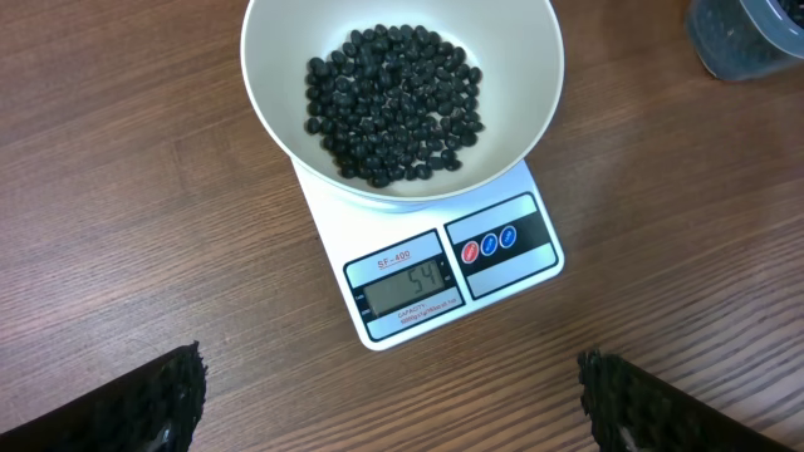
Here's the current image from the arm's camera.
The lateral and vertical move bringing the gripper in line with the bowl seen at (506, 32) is 6.4 centimeters right and 7.0 centimeters up.
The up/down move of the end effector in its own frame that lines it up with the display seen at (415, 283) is 8.1 centimeters down.
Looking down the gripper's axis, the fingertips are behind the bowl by 20.8 centimeters.
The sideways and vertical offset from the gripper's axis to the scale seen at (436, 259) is 2.2 centimeters right and 6.8 centimeters down.
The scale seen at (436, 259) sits 27.5 centimeters from the camera.
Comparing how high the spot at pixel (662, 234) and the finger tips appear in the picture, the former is higher.
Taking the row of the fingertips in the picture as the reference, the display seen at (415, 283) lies above it.
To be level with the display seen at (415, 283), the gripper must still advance 15.7 centimeters.
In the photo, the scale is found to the right of the gripper.
